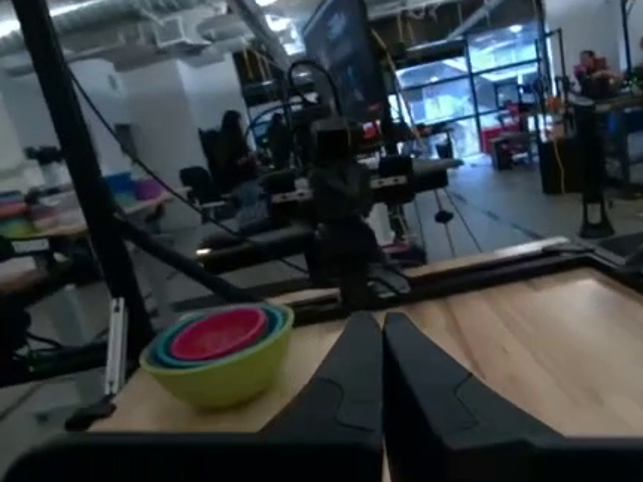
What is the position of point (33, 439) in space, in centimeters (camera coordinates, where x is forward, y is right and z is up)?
(249.0, -149.2, -103.1)

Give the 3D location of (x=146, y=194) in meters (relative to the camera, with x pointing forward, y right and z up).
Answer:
(3.360, -1.206, 0.322)

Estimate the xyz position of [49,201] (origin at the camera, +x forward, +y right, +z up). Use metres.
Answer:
(2.290, -1.279, 0.185)

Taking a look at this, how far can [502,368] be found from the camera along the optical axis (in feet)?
1.685

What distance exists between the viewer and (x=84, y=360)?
813mm

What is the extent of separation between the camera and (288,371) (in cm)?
62.6

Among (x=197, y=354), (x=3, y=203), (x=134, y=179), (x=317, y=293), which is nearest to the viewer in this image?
(x=197, y=354)

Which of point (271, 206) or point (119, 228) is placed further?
point (119, 228)

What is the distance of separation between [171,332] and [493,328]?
40.7 cm

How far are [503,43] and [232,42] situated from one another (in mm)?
2821

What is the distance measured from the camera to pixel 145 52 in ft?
16.342

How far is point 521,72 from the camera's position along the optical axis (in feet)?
16.420

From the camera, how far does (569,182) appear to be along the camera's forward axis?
4.210 metres

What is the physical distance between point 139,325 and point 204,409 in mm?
277

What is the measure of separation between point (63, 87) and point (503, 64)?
5126 mm

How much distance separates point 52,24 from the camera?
69.9 centimetres

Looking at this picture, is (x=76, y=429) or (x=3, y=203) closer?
(x=76, y=429)

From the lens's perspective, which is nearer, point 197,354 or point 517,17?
point 197,354

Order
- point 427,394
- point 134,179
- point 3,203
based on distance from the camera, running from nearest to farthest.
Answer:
1. point 427,394
2. point 3,203
3. point 134,179

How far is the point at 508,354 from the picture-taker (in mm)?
538

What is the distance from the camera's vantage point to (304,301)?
0.820 metres

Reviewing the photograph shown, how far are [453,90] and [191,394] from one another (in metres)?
5.074

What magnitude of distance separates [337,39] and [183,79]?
4148 millimetres
